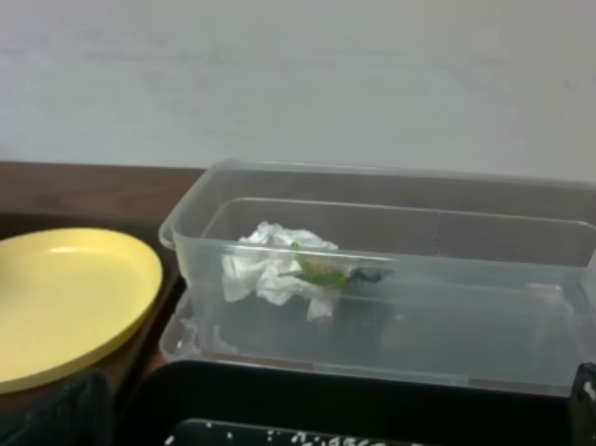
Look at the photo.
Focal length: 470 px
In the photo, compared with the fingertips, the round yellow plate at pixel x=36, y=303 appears higher.
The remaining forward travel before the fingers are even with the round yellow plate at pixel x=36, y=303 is 23.6 cm.
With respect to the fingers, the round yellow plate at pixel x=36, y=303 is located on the left.
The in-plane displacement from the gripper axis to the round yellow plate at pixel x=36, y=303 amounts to 23.5 cm to the left and 12.7 cm down.
